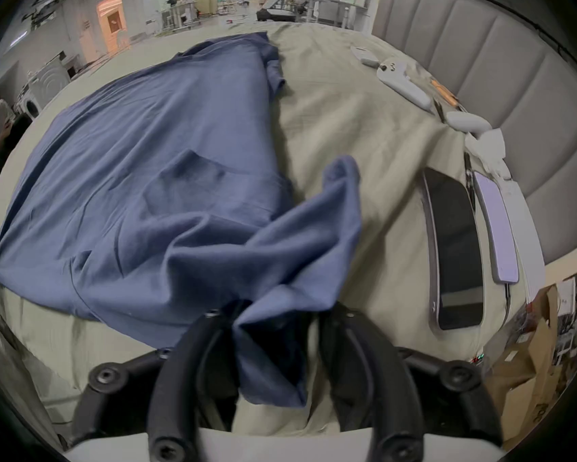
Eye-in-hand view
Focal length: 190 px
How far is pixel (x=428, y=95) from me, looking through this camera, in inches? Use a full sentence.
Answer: Seen from the camera, pixel (x=428, y=95) lies at a depth of 11.2 in.
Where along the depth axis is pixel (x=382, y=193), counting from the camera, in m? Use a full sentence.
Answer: Pixel (x=382, y=193) is at a depth of 0.164 m.
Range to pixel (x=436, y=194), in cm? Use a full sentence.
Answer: Measured from the camera, pixel (x=436, y=194) is 16.4 cm away.
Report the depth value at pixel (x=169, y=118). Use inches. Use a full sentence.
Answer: The estimated depth of pixel (x=169, y=118) from the camera is 7.0 in.
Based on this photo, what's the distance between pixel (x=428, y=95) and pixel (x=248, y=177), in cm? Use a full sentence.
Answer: The estimated distance from pixel (x=248, y=177) to pixel (x=428, y=95) is 45.8 cm.
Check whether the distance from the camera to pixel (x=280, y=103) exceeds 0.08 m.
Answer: Yes.
